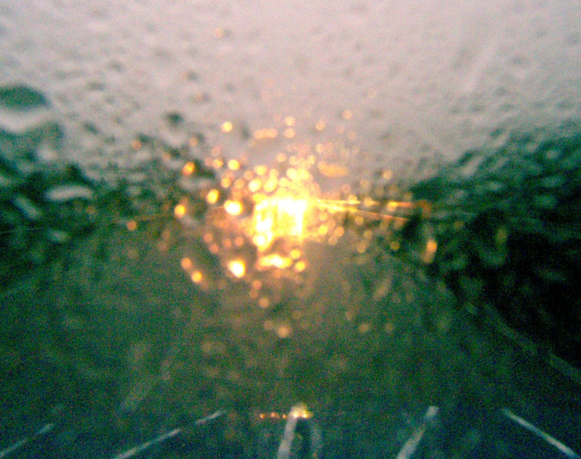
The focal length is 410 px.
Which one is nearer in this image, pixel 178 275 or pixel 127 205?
pixel 178 275

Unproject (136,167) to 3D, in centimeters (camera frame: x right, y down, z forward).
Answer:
(-1660, -668, 4389)

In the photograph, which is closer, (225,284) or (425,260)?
(225,284)

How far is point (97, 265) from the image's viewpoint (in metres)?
11.0

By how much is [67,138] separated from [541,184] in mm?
34613

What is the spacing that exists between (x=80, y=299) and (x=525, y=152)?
38.9 meters

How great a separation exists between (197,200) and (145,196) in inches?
470

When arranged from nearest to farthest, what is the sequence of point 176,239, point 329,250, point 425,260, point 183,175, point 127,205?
point 425,260
point 329,250
point 176,239
point 127,205
point 183,175

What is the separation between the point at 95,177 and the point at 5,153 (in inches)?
326

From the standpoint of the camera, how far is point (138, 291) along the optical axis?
785 centimetres

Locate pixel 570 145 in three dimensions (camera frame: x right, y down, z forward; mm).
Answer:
(20739, -6214, 29721)

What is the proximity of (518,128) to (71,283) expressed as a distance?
129 ft

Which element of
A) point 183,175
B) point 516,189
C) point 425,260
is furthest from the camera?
point 183,175

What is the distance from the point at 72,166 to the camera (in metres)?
21.7

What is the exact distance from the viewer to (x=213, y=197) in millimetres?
66530

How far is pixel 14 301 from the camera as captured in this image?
7.43 metres

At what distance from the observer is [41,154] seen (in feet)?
77.9

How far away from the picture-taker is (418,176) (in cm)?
6807

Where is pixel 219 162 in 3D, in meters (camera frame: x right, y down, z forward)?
(-9.17, -8.68, 52.36)

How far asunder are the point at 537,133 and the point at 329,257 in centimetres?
3268

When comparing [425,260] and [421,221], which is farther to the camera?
[421,221]

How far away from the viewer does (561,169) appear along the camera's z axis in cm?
3218

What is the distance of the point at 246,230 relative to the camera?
2098 cm
